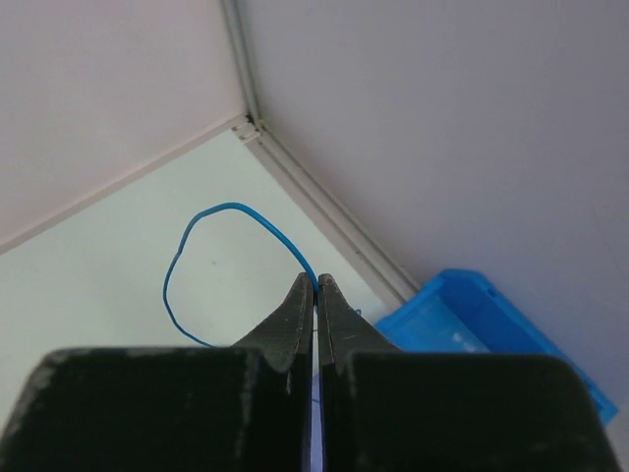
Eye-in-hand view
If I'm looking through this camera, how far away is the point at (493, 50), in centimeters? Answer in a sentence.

Along the camera's viewing axis, the point at (493, 50) is 29.4cm out.

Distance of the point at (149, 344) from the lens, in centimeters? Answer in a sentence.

Relative to the camera, the point at (149, 344) sits at a depth of 56.1cm.

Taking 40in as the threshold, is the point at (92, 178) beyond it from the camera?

no

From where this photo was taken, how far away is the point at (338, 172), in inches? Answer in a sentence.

The point at (338, 172) is at a depth of 25.8in.

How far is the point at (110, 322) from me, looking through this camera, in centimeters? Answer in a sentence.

The point at (110, 322) sits 57.8cm from the camera.

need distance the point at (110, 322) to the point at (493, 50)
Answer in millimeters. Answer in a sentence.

The direct distance between the point at (110, 322) and the point at (493, 50) works out to 598mm.

